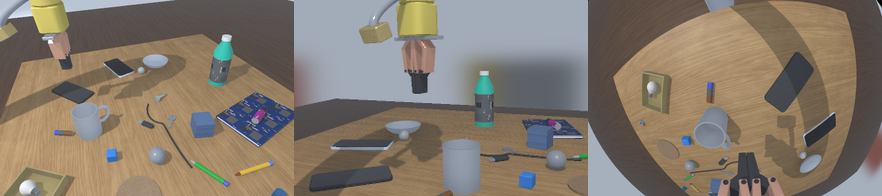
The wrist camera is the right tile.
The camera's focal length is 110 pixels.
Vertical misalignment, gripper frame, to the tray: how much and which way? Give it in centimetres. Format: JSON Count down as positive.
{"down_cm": -2.6}
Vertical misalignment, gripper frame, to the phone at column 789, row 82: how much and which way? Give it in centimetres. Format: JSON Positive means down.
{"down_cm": -6.7}
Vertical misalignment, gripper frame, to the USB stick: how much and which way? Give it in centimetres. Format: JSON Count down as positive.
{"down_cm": 19.2}
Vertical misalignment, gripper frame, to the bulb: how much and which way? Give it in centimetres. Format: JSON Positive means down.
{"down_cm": -6.1}
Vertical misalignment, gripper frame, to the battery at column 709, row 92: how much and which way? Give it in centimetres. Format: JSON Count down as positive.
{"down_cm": -4.0}
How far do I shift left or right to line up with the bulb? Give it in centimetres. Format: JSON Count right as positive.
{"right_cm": -22.9}
